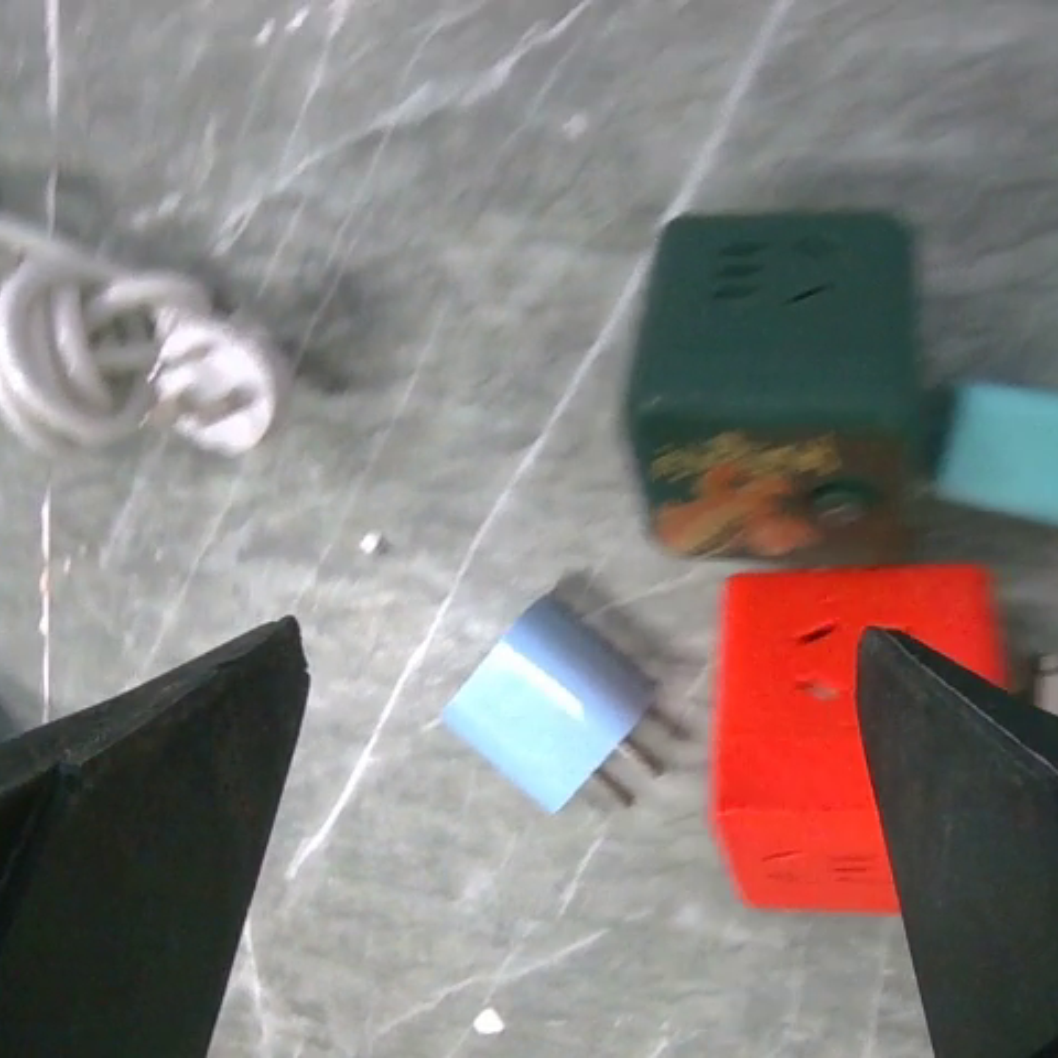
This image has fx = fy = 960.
please estimate depth for the dark green socket cube
(in millimetres) A rough figure will do. Use a full sentence.
Relative to the camera, the dark green socket cube sits at a depth of 178mm.
Any idea how wide the dark green socket cube is? (in millimetres) A rough figure will do. Use a full sentence.
A grasp on the dark green socket cube requires a jaw opening of about 54mm.
How far away does the plug at (x=1052, y=457) sit from the point where this was shot? (in millimetres) A rough figure will do. Use a full sentence.
The plug at (x=1052, y=457) has a depth from the camera of 199mm.
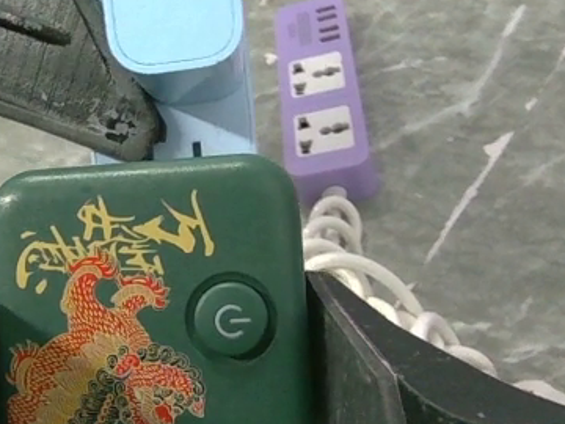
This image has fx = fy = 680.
please estimate depth for the purple power strip
(in millimetres) A rough figure will do. Use a full sentence.
Relative to the camera, the purple power strip sits at a depth of 400mm.
Any idea how wide the purple power strip is? (in millimetres) A rough figure will do. Use a full sentence.
A grasp on the purple power strip requires a jaw opening of about 48mm.
How far away does the dark green socket cube sit from the point where this was shot? (in millimetres) A rough figure will do. Use a full sentence.
The dark green socket cube has a depth from the camera of 118mm.
